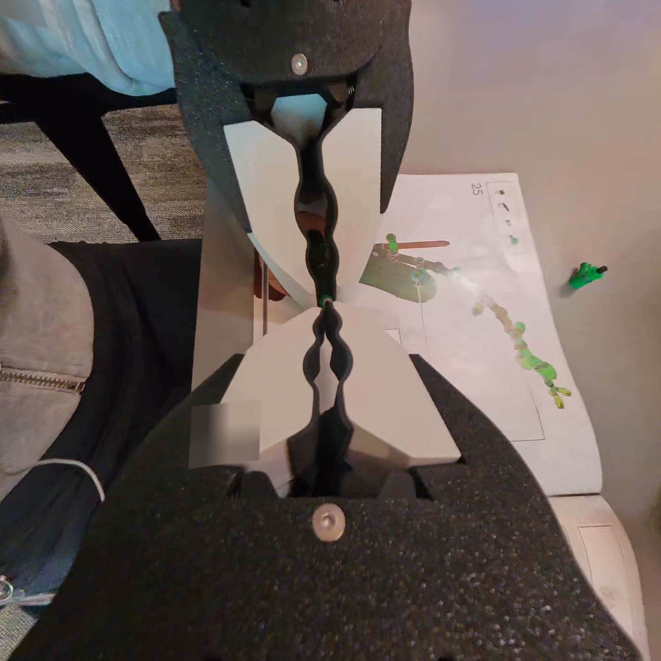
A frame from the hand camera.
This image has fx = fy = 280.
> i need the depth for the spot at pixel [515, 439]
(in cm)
Around 14.6 cm.
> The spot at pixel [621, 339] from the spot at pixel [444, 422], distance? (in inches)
Around 6.7 in.
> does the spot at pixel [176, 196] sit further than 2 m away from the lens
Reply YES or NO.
NO.
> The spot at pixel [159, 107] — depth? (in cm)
Around 111.2 cm.
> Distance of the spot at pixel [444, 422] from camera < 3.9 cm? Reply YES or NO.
NO.
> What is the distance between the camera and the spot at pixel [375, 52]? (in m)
Around 0.103 m.
